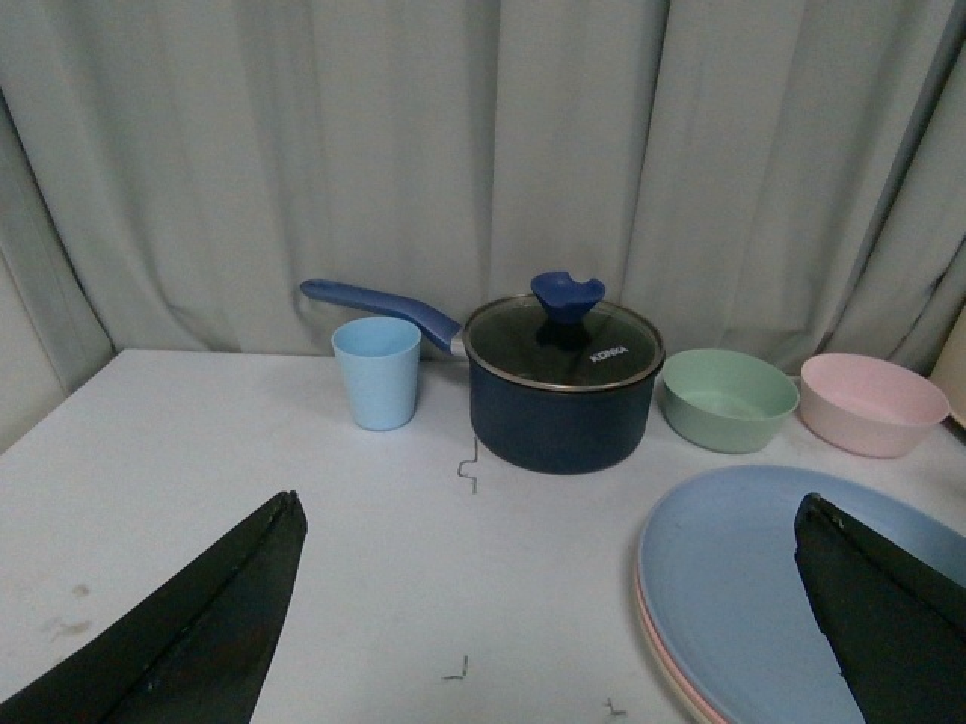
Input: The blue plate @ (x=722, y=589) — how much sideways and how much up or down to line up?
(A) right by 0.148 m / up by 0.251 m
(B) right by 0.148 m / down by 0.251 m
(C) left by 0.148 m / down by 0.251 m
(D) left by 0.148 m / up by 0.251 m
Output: (B)
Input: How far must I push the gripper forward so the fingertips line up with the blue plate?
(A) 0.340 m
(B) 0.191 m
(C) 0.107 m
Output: (B)
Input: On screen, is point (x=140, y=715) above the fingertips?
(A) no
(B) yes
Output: (A)
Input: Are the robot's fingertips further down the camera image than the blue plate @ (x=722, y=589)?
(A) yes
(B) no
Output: (B)
